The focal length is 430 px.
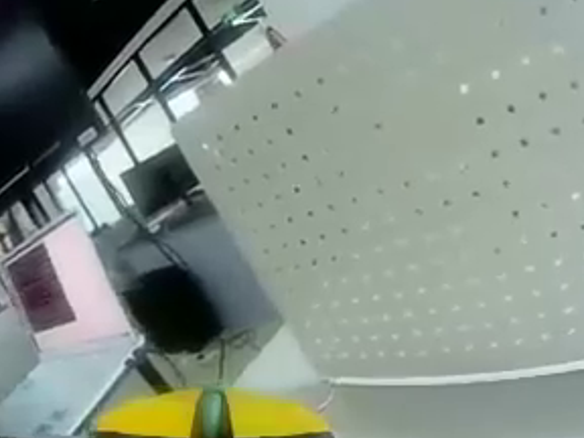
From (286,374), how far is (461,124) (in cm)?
43.8

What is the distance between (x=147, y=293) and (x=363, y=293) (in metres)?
2.432

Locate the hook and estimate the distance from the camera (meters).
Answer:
(209, 420), 0.094 meters

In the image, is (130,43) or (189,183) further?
(130,43)

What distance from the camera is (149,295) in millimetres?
2608

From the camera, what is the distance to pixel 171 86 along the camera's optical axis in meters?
4.449

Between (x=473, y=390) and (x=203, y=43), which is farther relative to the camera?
(x=203, y=43)

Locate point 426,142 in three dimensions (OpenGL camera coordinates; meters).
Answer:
(0.103, 0.055, -0.310)

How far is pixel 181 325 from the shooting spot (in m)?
2.648

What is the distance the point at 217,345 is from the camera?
8.868 feet

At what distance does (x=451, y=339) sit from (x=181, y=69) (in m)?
4.431

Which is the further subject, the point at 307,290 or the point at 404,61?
the point at 307,290

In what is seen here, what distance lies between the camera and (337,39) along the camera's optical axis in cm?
30.2

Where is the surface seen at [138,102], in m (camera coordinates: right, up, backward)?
(-1.807, 1.400, -4.775)

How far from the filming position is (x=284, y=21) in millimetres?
2673

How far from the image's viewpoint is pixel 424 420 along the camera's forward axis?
1.276 ft

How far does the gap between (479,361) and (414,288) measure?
4.33 inches

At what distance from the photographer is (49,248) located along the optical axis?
685 millimetres
